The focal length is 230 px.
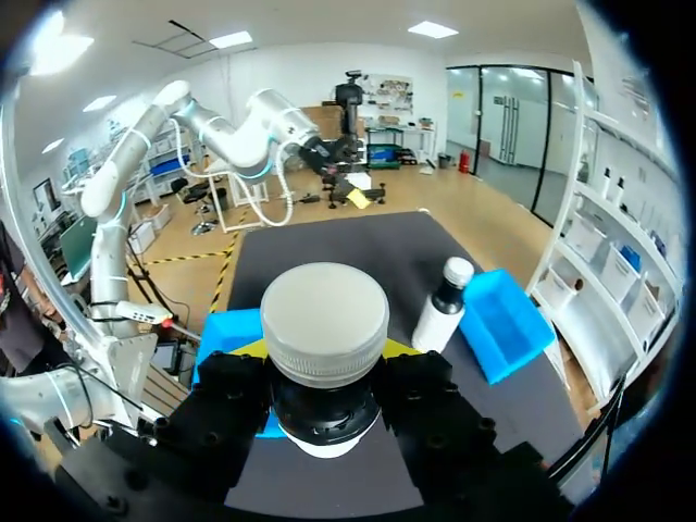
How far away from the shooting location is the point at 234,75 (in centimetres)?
287.2

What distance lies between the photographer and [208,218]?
2.515m

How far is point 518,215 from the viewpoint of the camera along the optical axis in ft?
7.984

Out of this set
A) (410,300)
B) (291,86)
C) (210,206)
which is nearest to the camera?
(410,300)

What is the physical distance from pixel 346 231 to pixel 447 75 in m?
5.259

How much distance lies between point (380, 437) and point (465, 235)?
228.1 centimetres

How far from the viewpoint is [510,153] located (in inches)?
107.63

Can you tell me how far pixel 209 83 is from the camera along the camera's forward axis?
9.256 ft

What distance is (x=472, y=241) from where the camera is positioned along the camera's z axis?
6.534ft

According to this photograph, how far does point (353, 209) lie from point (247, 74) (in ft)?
10.605

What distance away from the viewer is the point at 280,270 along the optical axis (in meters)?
0.591

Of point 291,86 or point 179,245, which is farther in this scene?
point 291,86

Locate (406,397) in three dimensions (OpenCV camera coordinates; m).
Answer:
(0.024, 0.049, 0.066)

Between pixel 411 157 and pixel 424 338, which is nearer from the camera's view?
pixel 424 338

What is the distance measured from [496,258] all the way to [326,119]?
3.272 meters

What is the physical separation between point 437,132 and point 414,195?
2598 millimetres

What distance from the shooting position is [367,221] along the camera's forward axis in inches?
30.94

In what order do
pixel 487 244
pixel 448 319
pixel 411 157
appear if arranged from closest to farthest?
pixel 448 319, pixel 487 244, pixel 411 157

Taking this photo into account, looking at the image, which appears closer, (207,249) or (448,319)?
(448,319)

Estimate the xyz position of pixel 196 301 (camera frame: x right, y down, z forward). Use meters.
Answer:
(-1.029, 0.350, 1.459)

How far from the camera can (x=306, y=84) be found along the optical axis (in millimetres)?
3266

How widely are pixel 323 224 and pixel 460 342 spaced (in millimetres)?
555

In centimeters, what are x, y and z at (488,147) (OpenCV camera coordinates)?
(280.8, -196.5, 318.2)
